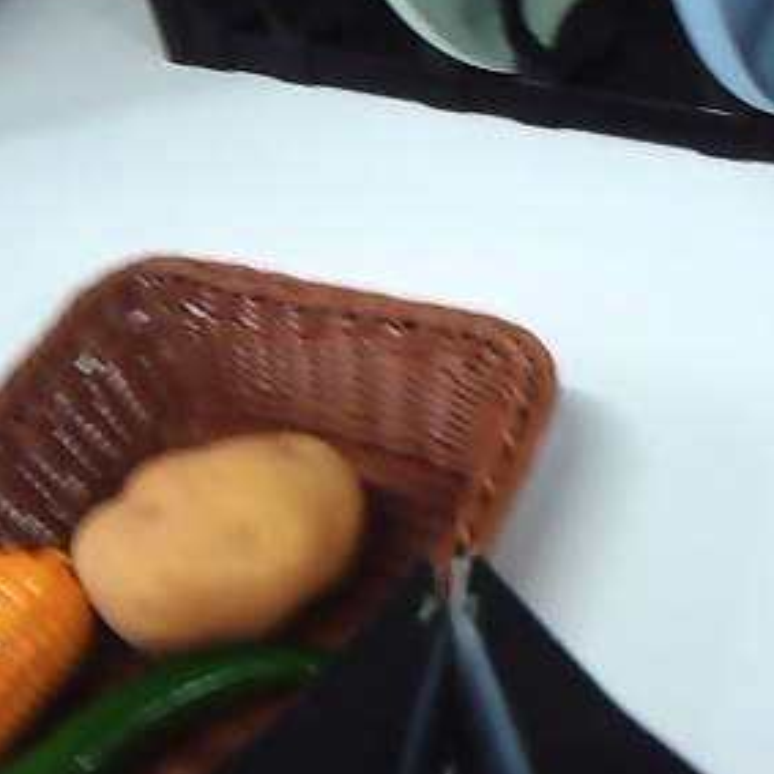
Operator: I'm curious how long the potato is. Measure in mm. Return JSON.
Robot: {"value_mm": 92}
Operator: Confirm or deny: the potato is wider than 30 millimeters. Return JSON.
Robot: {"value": true}
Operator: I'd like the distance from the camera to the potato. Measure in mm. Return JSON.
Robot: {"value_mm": 375}
